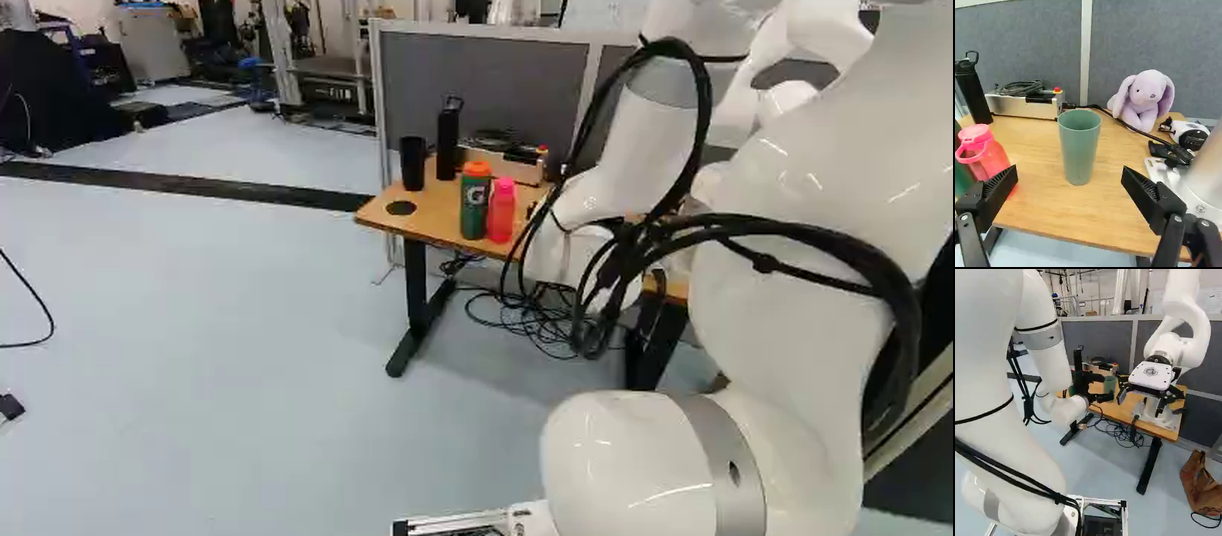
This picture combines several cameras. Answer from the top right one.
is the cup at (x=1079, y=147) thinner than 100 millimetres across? yes
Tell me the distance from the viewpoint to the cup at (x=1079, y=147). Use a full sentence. The range from the camera to the cup at (x=1079, y=147) is 244 millimetres.
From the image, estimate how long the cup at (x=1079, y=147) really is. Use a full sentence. From one end to the other, the cup at (x=1079, y=147) is roughly 173 millimetres.
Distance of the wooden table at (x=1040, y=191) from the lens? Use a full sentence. By my estimate, the wooden table at (x=1040, y=191) is 303 millimetres from the camera.
